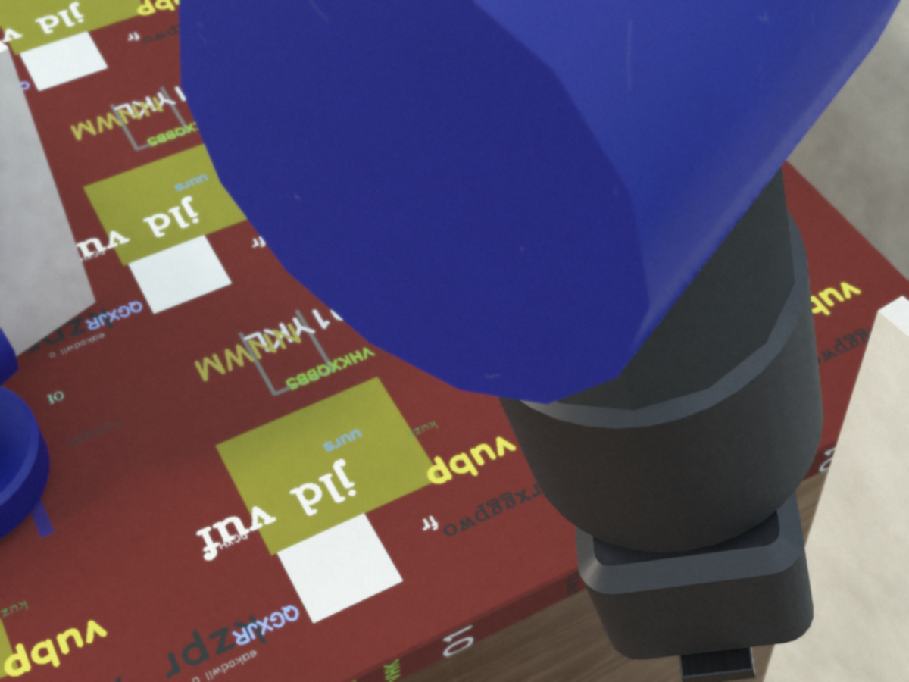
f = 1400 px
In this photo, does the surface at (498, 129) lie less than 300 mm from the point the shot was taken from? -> Yep
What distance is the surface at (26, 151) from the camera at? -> 849 mm
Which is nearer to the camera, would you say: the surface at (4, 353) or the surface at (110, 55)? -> The surface at (4, 353)
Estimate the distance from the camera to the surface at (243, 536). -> 842 mm
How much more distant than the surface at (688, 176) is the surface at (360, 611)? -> 615 mm
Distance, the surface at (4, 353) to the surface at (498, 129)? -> 657 mm
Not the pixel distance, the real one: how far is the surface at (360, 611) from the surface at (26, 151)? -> 344 mm
